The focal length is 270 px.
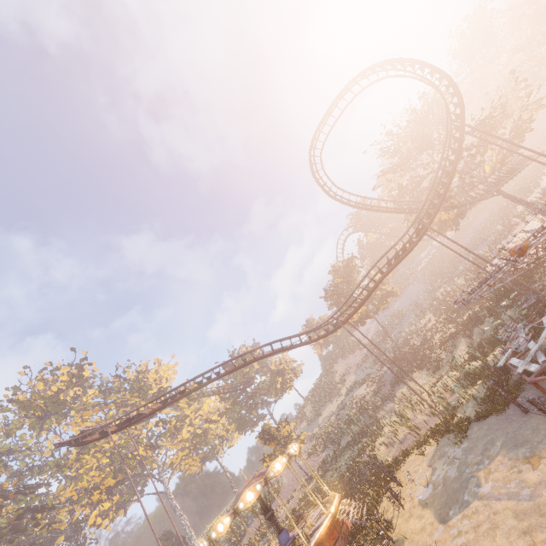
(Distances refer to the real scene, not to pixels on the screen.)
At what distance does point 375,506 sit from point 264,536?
62.4 feet

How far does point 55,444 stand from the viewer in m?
25.8

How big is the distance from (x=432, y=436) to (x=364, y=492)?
21.7 ft

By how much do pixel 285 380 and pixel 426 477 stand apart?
129 feet

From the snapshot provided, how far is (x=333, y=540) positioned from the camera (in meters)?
14.3

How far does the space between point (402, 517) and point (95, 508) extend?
51717mm

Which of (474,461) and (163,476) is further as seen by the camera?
(163,476)

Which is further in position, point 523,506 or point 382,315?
point 382,315

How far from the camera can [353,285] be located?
43875 millimetres

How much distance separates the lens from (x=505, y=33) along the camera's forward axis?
51031mm

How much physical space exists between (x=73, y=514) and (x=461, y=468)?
51.3 meters

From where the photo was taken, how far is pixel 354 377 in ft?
164

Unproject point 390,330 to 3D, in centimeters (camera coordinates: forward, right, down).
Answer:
(5169, 2221, 1090)

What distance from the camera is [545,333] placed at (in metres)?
11.4

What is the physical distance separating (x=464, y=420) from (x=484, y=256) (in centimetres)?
3221

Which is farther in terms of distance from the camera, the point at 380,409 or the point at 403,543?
the point at 380,409

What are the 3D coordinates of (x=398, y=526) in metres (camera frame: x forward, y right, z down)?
(11.39, 5.25, 10.59)

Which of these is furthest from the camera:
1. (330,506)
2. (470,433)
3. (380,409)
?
(380,409)

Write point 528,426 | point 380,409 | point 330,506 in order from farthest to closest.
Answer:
point 380,409 → point 330,506 → point 528,426

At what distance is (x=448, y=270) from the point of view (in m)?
48.4

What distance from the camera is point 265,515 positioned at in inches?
661

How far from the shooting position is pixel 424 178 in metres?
31.0

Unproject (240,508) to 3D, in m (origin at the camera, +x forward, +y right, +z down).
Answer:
(14.17, -1.71, 12.25)
